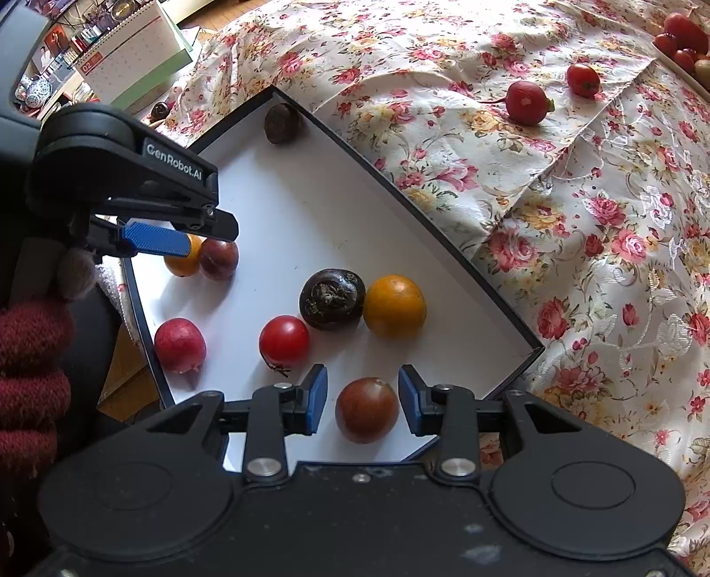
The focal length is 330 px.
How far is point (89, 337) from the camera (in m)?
0.219
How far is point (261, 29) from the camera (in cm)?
35.5
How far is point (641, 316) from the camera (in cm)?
14.5
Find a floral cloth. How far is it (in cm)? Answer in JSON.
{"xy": [577, 266], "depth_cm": 17.5}
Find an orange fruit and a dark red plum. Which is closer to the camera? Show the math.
Orange fruit: pixel (394, 306), depth ≈ 18.6 cm
Dark red plum: pixel (218, 258), depth ≈ 23.3 cm
Depths: 18.6 < 23.3
Answer: orange fruit
